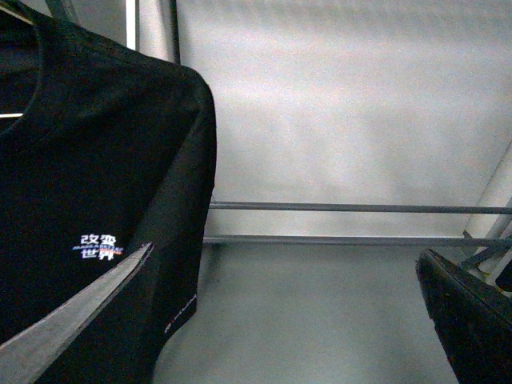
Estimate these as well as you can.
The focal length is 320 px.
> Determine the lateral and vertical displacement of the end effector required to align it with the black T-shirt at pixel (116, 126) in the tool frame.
13.5 cm left, 2.1 cm down
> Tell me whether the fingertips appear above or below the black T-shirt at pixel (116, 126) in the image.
below
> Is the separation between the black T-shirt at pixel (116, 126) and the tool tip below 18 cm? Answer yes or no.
no
